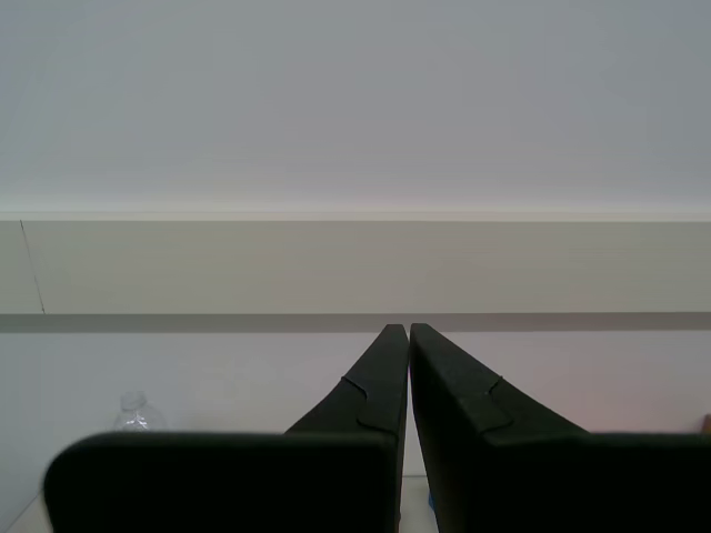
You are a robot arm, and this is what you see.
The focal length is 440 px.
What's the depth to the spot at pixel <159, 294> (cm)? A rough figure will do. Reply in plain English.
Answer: Measured from the camera, the spot at pixel <159, 294> is 39cm away.
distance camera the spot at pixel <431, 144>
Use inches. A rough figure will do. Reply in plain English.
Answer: The distance from the camera to the spot at pixel <431, 144> is 15in.
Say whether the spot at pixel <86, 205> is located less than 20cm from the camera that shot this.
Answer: no
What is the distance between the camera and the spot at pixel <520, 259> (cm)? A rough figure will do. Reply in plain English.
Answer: The camera sees the spot at pixel <520, 259> at a depth of 39cm.
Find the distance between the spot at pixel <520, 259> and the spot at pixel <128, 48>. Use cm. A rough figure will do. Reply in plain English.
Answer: The spot at pixel <520, 259> and the spot at pixel <128, 48> are 37cm apart.
